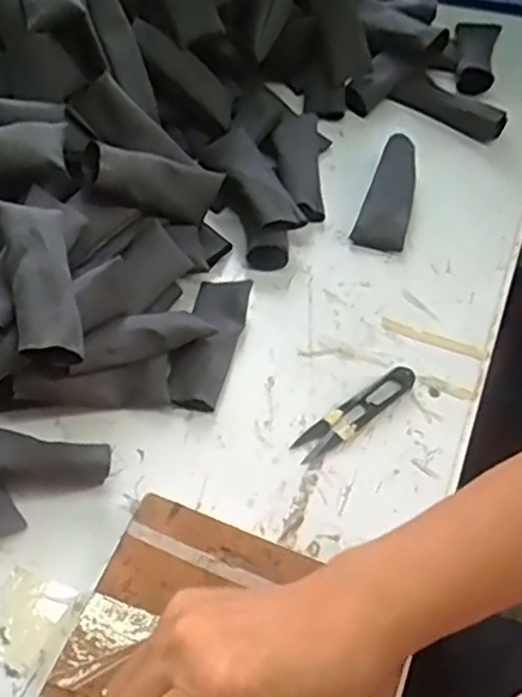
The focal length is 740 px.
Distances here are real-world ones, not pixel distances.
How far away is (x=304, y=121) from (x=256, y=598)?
467 mm

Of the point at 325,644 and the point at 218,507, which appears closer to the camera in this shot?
the point at 325,644

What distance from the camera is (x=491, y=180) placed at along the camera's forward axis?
66.3 centimetres

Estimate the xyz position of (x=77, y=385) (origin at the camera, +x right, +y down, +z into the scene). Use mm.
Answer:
(-119, 24, 472)

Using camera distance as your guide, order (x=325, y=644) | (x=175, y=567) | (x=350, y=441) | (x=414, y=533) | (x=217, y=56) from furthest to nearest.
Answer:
(x=217, y=56), (x=350, y=441), (x=175, y=567), (x=414, y=533), (x=325, y=644)

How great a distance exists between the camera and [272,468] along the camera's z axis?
48.1 centimetres

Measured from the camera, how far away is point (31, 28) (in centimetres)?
52.6

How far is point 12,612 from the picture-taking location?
0.413 meters

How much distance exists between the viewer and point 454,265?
0.592 metres

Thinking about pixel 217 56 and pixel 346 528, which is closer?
pixel 346 528

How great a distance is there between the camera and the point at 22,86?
545mm

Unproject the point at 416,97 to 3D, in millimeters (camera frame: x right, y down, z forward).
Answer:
(137, -221, 681)

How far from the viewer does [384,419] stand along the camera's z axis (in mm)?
506

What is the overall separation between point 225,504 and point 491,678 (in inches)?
8.54

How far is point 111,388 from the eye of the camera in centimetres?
48.3

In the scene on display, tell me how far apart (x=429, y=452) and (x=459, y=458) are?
20mm

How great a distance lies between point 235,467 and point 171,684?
0.782ft

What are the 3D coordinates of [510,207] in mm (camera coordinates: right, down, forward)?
(212, -118, 648)

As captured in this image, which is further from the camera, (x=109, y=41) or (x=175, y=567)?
(x=109, y=41)

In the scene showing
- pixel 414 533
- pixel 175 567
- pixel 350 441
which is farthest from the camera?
pixel 350 441

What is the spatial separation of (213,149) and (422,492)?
0.320m

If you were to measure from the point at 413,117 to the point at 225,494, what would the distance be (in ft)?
1.267

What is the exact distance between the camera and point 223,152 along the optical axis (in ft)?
1.948
